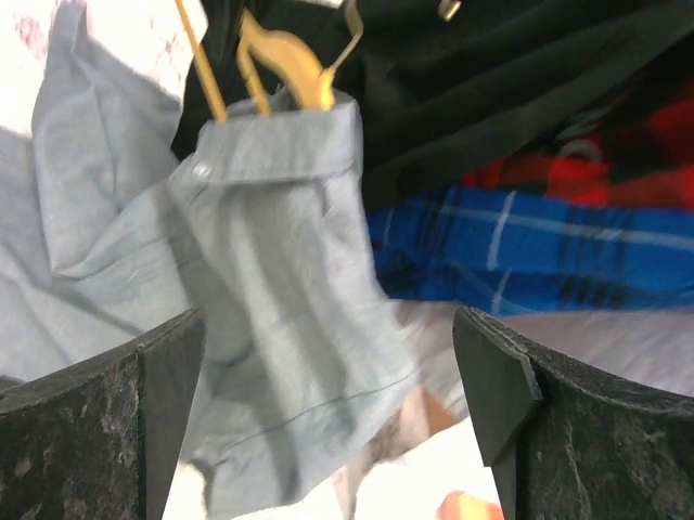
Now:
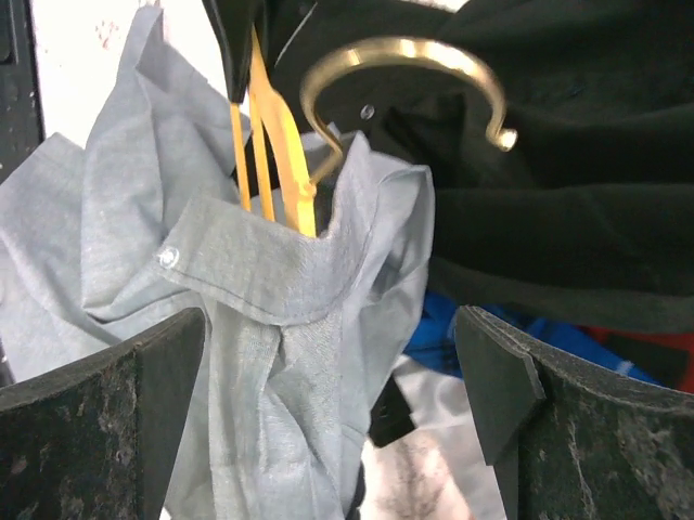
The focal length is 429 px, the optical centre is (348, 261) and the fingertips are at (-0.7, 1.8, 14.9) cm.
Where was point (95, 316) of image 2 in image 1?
[68, 276]
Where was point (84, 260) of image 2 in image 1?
[47, 228]
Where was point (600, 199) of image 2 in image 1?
[475, 86]
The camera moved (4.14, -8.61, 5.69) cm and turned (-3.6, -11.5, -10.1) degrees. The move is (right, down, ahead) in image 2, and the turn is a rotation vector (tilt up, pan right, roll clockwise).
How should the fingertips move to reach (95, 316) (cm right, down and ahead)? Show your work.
Match in image 1: (68, 276)
Lens distortion: small
Without the rotation = (68, 276) rotated by (3.6, 11.5, 10.1) degrees = (181, 211)
Shift in y = 211 - 316 = -105 px
Pixels from centre = 211 - 261 = -50 px
Depth = (focal length * move down - pixels from centre * move ahead) / shift = (429 * (-8.61) - (-50) * 5.69) / (-105) = (-3693.69 - (-284.5)) / (-105) = -3409.19 / (-105) = 32.5 cm
Right of the camera ~ -19.4 cm
Down from the camera ~ 4.2 cm
Offset = (right, down, depth) - fingertips = (-19.4, 4.2, 32.5) - (-0.7, 1.8, 14.9) = (-18.7, 2.4, 17.6) cm
Between the fingers? no
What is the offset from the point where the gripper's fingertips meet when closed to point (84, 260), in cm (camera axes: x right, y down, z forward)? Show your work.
Match in image 1: (47, 228)
Lens distortion: small
Without the rotation = (47, 228) rotated by (3.6, 11.5, 10.1) degrees = (170, 165)
Shift in y = 165 - 260 = -95 px
Pixels from centre = 165 - 261 = -96 px
Depth = (focal length * move down - pixels from centre * move ahead) / shift = (429 * (-8.61) - (-96) * 5.69) / (-95) = (-3693.69 - (-546.24)) / (-95) = -3147.45 / (-95) = 33.1 cm
Right of the camera ~ -20.7 cm
Down from the camera ~ -0.1 cm
Offset = (right, down, depth) - fingertips = (-20.7, -0.1, 33.1) - (-0.7, 1.8, 14.9) = (-20.0, -1.9, 18.2) cm
Between the fingers? no
